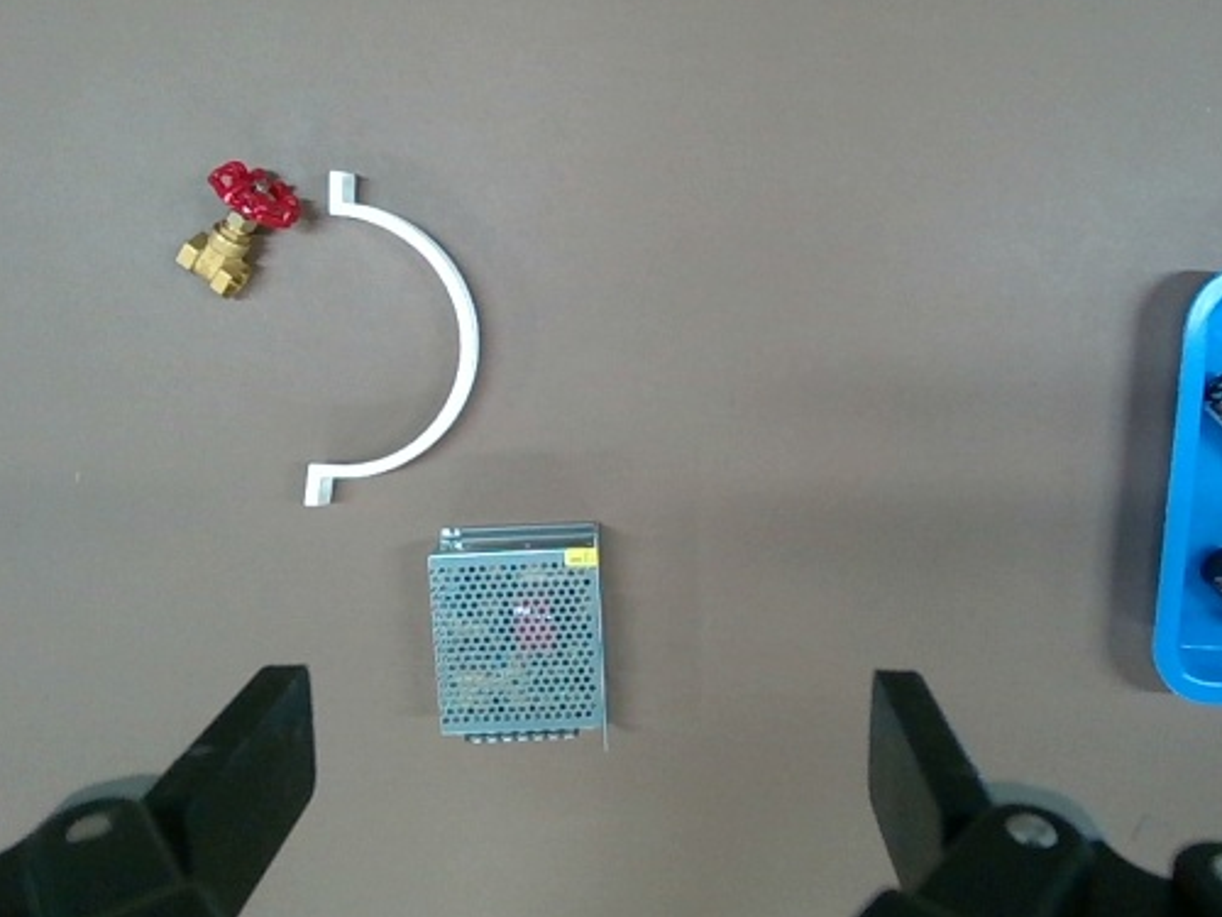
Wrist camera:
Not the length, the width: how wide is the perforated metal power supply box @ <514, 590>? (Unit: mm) approx. 99 millimetres
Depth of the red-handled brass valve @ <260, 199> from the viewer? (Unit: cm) approx. 53.1 centimetres
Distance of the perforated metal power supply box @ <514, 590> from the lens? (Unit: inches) approx. 21.7 inches
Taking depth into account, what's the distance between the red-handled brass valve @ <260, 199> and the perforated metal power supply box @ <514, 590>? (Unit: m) approx. 0.265 metres
